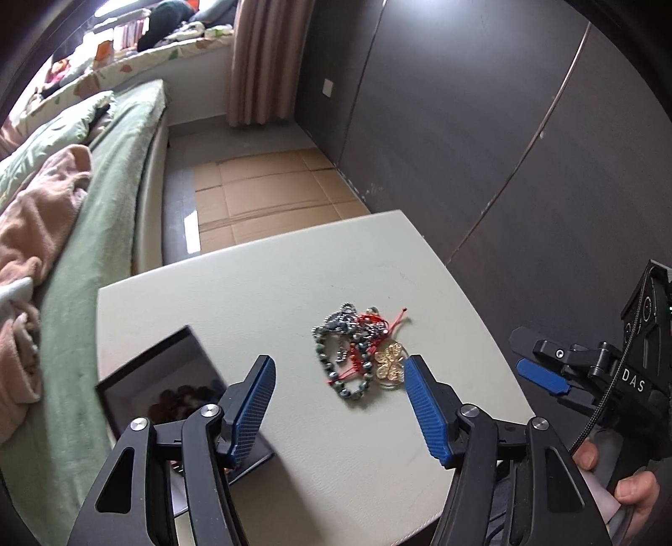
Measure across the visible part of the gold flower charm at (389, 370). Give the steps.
True size ≈ 4.9 cm
Edges: (386, 389), (394, 340)
Apparent size = sqrt((394 - 386)^2 + (389 - 340)^2) = 50 px
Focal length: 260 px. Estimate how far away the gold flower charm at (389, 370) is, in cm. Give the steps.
Depth = focal length * true size / apparent size = 260 * 4.9 / 50 = 25.5 cm
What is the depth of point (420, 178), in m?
0.737
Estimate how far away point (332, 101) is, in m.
0.999
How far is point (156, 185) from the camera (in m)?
0.677
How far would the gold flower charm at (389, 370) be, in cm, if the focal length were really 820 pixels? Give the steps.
Depth = focal length * true size / apparent size = 820 * 4.9 / 50 = 80.4 cm
